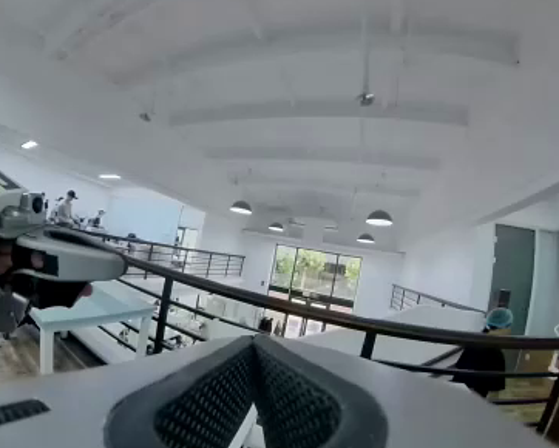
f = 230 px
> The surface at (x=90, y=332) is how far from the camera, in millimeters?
~1804 millimeters.
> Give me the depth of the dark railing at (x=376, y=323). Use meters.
~1.245 meters.
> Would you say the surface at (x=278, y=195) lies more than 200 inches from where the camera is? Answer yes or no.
Yes.
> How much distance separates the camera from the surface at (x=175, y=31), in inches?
~96.2 inches.
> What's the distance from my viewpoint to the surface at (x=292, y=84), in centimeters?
~338.5 centimeters.
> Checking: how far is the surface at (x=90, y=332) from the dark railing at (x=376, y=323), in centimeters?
~261.2 centimeters.
